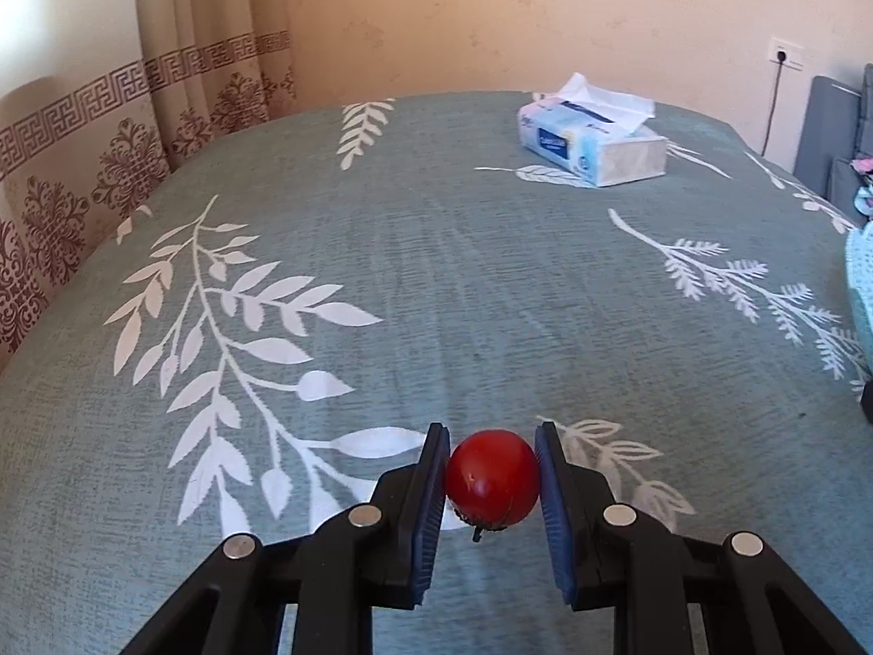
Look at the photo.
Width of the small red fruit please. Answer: That'd be about 2.5 cm.
